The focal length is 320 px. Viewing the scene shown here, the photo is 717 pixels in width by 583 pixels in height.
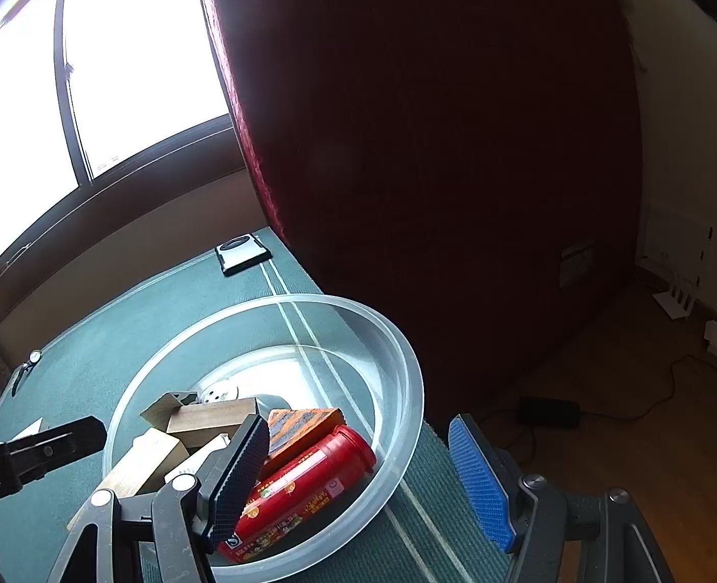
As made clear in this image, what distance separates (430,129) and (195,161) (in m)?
0.528

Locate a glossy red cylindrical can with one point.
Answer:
[308,486]

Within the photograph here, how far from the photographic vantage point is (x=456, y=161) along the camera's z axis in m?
0.596

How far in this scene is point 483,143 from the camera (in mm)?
607

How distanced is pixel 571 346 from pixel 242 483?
1260 millimetres

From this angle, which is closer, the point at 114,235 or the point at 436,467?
the point at 436,467

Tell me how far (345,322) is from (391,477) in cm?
14.8

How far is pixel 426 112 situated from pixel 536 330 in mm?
759

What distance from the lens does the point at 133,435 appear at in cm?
17.7

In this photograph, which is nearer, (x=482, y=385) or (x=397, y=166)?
(x=397, y=166)

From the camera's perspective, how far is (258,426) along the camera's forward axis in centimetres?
10.1

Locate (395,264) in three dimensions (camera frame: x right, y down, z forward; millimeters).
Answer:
(72, -54, 621)

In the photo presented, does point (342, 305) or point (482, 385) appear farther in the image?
point (482, 385)

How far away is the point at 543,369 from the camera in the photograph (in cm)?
94.6

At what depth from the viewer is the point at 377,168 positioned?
0.540 m

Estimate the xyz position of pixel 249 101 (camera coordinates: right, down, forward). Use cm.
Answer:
(-17.4, -31.5, 42.4)

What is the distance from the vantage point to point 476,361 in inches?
32.66

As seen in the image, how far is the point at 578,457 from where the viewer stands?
641 millimetres
